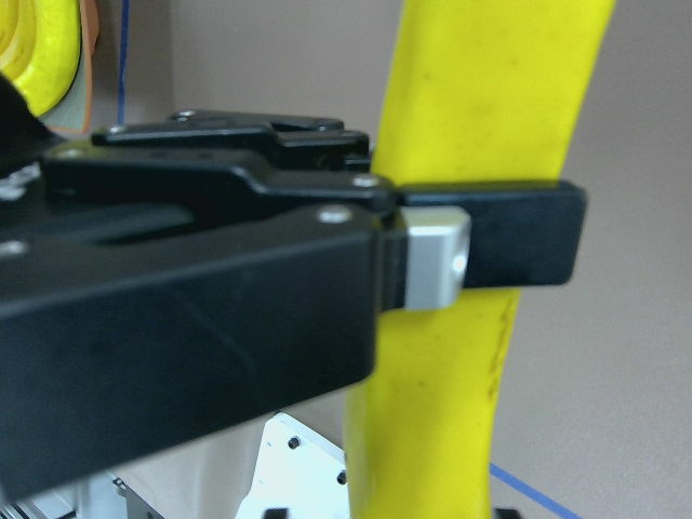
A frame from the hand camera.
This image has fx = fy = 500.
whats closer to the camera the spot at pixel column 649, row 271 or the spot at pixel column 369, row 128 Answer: the spot at pixel column 649, row 271
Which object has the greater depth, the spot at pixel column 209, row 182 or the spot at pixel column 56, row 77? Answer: the spot at pixel column 56, row 77
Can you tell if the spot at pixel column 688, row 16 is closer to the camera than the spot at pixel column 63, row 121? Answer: yes
